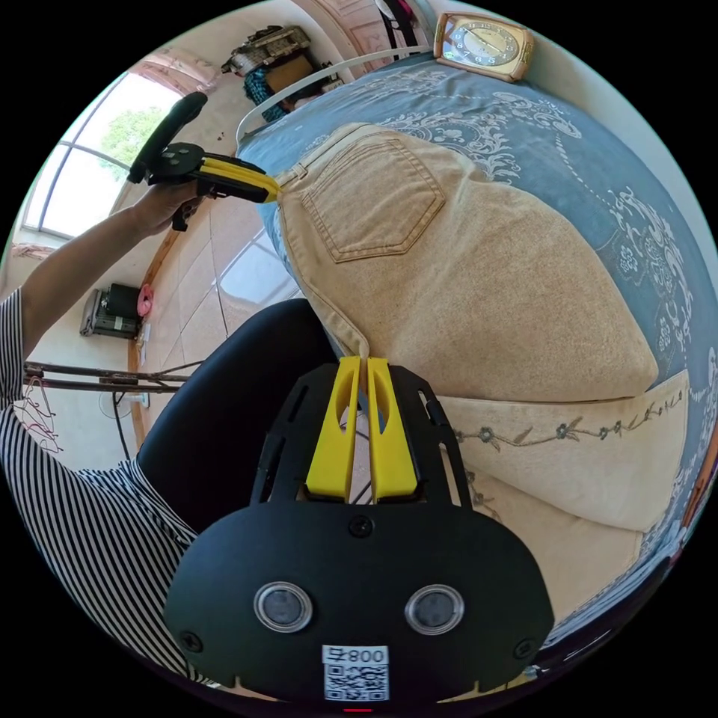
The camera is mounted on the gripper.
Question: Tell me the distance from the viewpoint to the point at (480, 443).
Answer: 159 mm

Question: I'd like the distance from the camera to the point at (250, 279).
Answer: 1148 mm

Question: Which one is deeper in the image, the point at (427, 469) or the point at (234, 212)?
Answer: the point at (234, 212)

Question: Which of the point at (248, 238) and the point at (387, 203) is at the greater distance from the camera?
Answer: the point at (248, 238)

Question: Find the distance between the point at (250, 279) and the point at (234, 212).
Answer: 972 mm

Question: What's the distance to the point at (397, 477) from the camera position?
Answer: 62 mm

